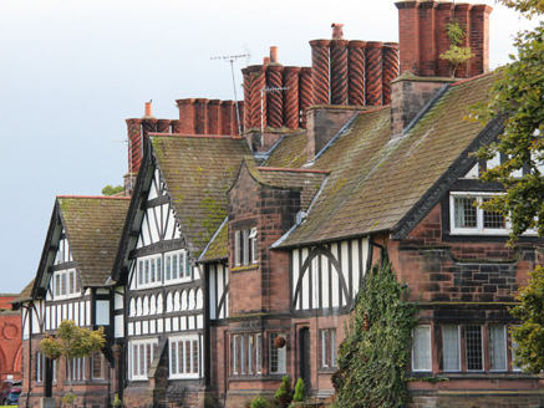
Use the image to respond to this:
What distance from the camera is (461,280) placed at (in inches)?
1301

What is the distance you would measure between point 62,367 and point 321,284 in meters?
20.8

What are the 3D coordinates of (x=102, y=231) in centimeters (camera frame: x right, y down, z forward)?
(-677, 112, 5300)

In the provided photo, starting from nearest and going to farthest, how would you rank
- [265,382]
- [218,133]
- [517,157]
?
1. [517,157]
2. [265,382]
3. [218,133]

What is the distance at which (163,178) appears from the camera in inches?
1794

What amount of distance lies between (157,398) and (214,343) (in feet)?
12.1

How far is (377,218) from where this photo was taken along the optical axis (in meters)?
34.3

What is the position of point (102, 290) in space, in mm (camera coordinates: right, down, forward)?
(-6522, 3333, 51056)

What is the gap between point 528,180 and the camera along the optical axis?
898 inches

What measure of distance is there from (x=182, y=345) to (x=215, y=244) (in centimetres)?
432

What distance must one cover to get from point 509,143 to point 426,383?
11663mm

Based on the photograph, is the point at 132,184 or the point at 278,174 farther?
the point at 132,184

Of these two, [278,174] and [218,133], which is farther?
[218,133]

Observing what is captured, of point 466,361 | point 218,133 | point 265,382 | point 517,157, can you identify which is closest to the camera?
point 517,157

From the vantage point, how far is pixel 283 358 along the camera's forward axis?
3925 cm

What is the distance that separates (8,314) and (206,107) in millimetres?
25474

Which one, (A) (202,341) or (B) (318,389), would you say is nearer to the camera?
(B) (318,389)

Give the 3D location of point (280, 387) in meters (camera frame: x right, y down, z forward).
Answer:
(0.25, 5.28, 38.22)

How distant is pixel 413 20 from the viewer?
4081 centimetres

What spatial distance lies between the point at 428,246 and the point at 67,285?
942 inches

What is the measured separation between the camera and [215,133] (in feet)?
191

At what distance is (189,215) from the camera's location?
44.5m

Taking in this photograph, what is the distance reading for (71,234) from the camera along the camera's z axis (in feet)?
171
